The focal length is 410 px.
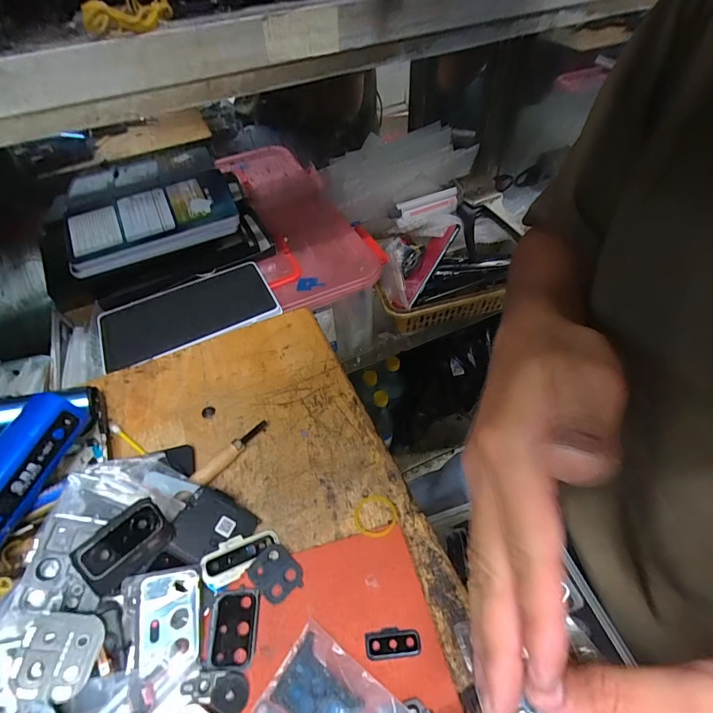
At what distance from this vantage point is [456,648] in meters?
0.222

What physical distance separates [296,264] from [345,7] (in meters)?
0.271

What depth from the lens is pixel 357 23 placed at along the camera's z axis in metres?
0.247

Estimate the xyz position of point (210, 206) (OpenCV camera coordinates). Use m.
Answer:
(-0.159, -0.164, 0.445)

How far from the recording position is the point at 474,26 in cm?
28.1

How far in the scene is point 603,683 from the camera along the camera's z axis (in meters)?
0.167

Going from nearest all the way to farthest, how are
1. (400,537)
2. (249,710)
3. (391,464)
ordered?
(249,710)
(400,537)
(391,464)

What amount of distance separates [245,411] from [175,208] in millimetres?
270

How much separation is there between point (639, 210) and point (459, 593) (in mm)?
253

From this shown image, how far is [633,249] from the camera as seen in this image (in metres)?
0.252

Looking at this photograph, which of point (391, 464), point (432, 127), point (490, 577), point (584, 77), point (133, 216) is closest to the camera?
point (490, 577)

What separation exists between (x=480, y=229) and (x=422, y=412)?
421mm

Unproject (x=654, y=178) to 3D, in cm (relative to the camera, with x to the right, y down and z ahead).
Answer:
(17.1, -10.2, 23.4)

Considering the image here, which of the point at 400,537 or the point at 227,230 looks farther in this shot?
the point at 227,230

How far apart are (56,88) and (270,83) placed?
0.384 ft

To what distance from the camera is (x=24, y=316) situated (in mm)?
529

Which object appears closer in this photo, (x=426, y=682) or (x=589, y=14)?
(x=426, y=682)

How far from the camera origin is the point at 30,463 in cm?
25.5

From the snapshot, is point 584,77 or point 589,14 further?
point 584,77

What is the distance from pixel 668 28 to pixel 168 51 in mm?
276

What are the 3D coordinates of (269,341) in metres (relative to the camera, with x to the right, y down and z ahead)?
(-0.080, -0.014, 0.374)

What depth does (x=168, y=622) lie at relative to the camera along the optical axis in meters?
0.223

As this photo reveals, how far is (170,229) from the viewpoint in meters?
0.427
